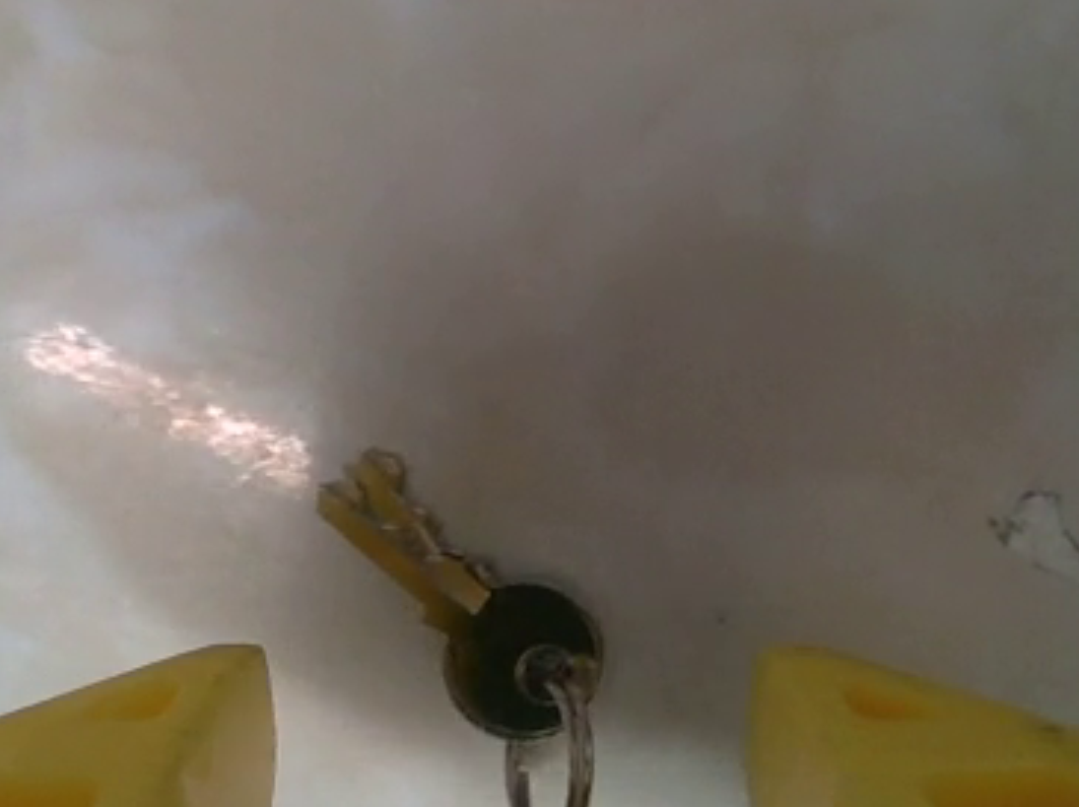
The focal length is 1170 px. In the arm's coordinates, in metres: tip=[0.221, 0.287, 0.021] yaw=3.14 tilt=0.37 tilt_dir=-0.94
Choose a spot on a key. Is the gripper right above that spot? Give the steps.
Key: at (450, 598)
Going straight down, the gripper lands at: (537, 637)
Offset right in the image ≈ -0.009 m
Offset up in the image ≈ 0.003 m
Image right, in the arm's axes = (cos(yaw), sin(yaw)) = (cos(3.14), sin(3.14)) = (-1.000, 0.002)
Image up, in the arm's axes = (-sin(yaw), cos(yaw)) = (-0.002, -1.000)
Move = offset right * image right + offset up * image up = -0.009 * (-1.000, 0.002) + 0.003 * (-0.002, -1.000) = (0.009, -0.003) m
Target = tip + move = (0.221, 0.287) + (0.009, -0.003) = (0.230, 0.284) m
Length of the move = sqrt(0.009^2 + (-0.003)^2) = 0.009 m
Lined up (within 0.02 m)? 0.009 < 0.02, so yes
